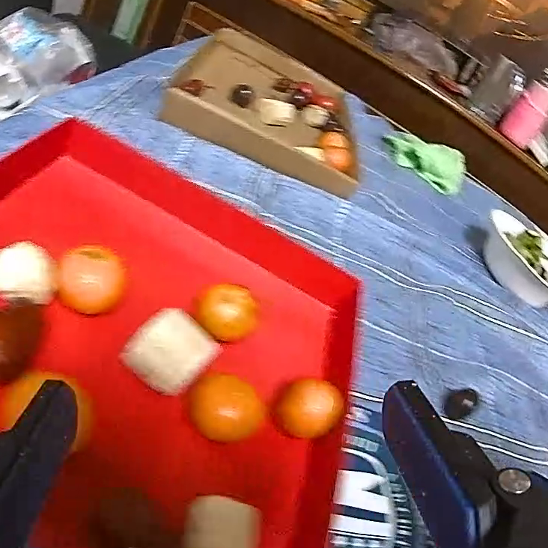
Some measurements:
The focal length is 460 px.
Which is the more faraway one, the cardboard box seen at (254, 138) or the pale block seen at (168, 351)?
Looks like the cardboard box.

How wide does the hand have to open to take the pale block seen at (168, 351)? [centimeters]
Somewhere near 3.8 cm.

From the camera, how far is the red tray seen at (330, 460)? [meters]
0.205 m, roughly.

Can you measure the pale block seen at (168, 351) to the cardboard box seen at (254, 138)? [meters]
approx 0.255 m

